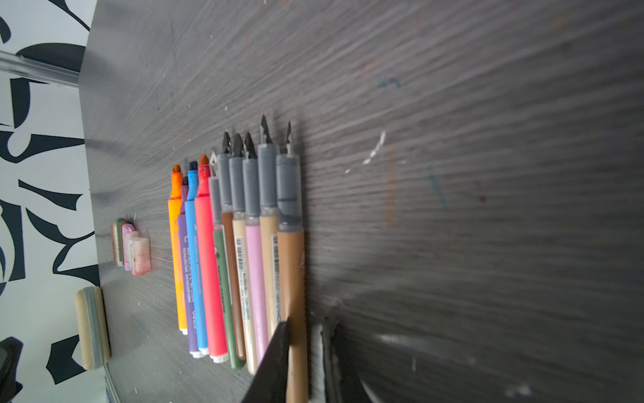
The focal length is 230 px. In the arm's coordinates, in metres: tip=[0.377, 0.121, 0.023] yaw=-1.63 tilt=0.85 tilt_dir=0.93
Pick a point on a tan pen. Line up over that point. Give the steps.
Tan pen: at (289, 177)
Where the gripper would land: (318, 324)
Error right in the picture ≈ -0.009 m
Error up in the picture ≈ 0.061 m
Picture right, in the arm's axes = (cos(yaw), sin(yaw)) = (cos(-1.63), sin(-1.63)) = (-0.059, -0.998)
Picture up, in the arm's axes = (-sin(yaw), cos(yaw)) = (0.998, -0.059)
Move = error right × picture right + error up × picture up = -0.009 × (-0.059, -0.998) + 0.061 × (0.998, -0.059) = (0.061, 0.005) m
New position = tip + move = (0.377, 0.121) + (0.061, 0.005) = (0.438, 0.126) m
Distance to move = √(0.061² + 0.005²) = 0.061 m
Lined up before the move (within 0.02 m)? 0.061 ≥ 0.02, so no
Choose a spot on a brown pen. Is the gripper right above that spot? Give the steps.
Brown pen: at (222, 158)
Where the gripper would land: (318, 324)
Error right in the picture ≈ -0.058 m
Error up in the picture ≈ 0.073 m
Picture right, in the arm's axes = (cos(yaw), sin(yaw)) = (cos(-1.63), sin(-1.63)) = (-0.059, -0.998)
Picture up, in the arm's axes = (-sin(yaw), cos(yaw)) = (0.998, -0.059)
Move = error right × picture right + error up × picture up = -0.058 × (-0.059, -0.998) + 0.073 × (0.998, -0.059) = (0.076, 0.054) m
New position = tip + move = (0.377, 0.121) + (0.076, 0.054) = (0.453, 0.175) m
Distance to move = √(0.076² + 0.054²) = 0.093 m
Lined up (within 0.02 m)? 0.093 ≥ 0.02, so no
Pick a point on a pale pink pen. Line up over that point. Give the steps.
Pale pink pen: at (251, 175)
Where the gripper would land: (318, 324)
Error right in the picture ≈ -0.032 m
Error up in the picture ≈ 0.062 m
Picture right, in the arm's axes = (cos(yaw), sin(yaw)) = (cos(-1.63), sin(-1.63)) = (-0.059, -0.998)
Picture up, in the arm's axes = (-sin(yaw), cos(yaw)) = (0.998, -0.059)
Move = error right × picture right + error up × picture up = -0.032 × (-0.059, -0.998) + 0.062 × (0.998, -0.059) = (0.064, 0.028) m
New position = tip + move = (0.377, 0.121) + (0.064, 0.028) = (0.441, 0.149) m
Distance to move = √(0.064² + 0.028²) = 0.070 m
Lined up before the move (within 0.02 m)? 0.070 ≥ 0.02, so no
